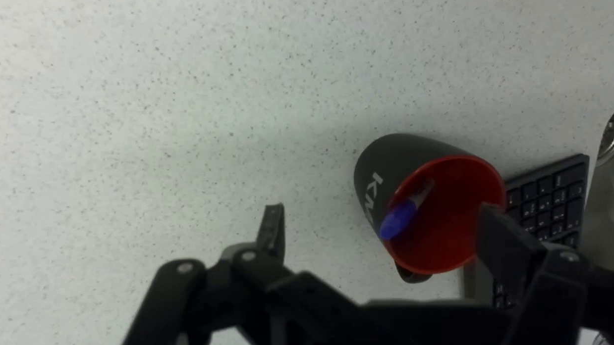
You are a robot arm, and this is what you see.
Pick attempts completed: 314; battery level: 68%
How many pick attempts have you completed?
314 pick attempts
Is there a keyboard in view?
Yes, part of a black keyboard is visible at the right.
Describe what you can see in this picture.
Your dark gripper fingers are over a speckled white surface, near a black mug with a red interior holding a blue and white pen-like object, with part of a black keyboard at the right.
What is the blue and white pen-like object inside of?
It is inside the mug that is dark outside and red inside.
Report the depth value at the marker at 402,215. Roughly is fine. Write numbers in words.
eight inches
